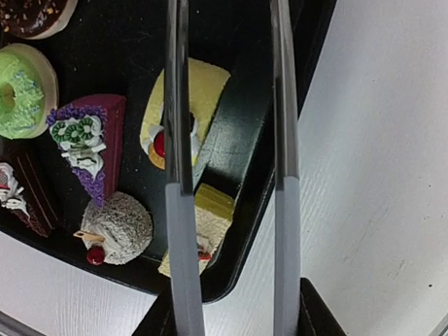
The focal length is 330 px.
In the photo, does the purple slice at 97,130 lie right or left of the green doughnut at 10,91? right
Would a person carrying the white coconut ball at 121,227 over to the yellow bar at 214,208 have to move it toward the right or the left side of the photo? right
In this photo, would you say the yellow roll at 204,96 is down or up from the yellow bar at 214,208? up
